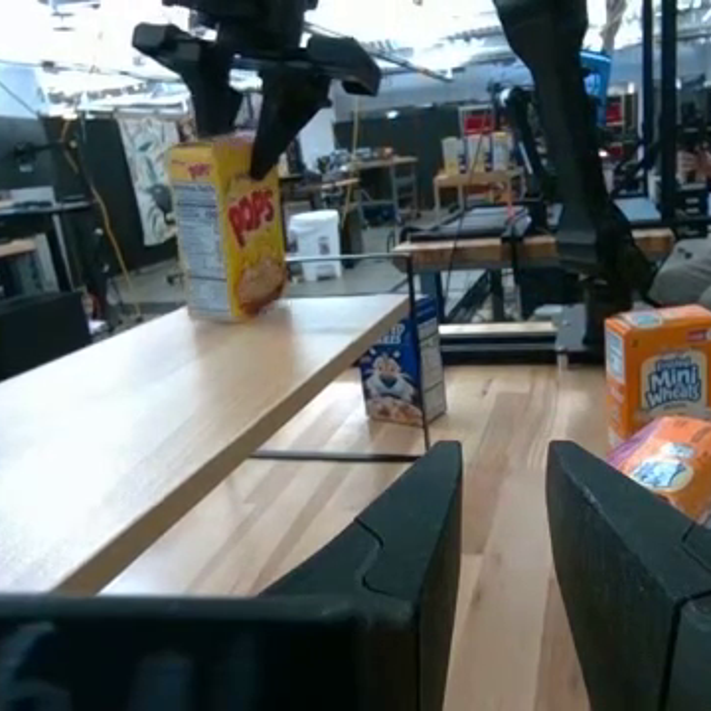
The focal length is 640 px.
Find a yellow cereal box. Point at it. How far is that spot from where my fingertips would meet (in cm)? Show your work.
Where the fingertips would meet: at (511, 473), depth ≈ 11.0 cm
Yellow cereal box: at (232, 239), depth ≈ 45.1 cm
Ahead = object depth - fingertip depth = 45.1 - 11.0 = 34.1 cm
Right of the fingertips ≈ -16.6 cm
Down from the fingertips ≈ -10.5 cm
Straight-line distance = sqrt(ahead^2 + right^2 + down^2) = sqrt(34.1^2 + (-16.6)^2 + (-10.5)^2) = 39.4 cm
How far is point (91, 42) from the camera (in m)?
4.070
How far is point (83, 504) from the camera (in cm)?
22.5
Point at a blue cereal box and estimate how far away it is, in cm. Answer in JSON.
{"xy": [401, 382], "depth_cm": 61.2}
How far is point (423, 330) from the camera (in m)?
0.599
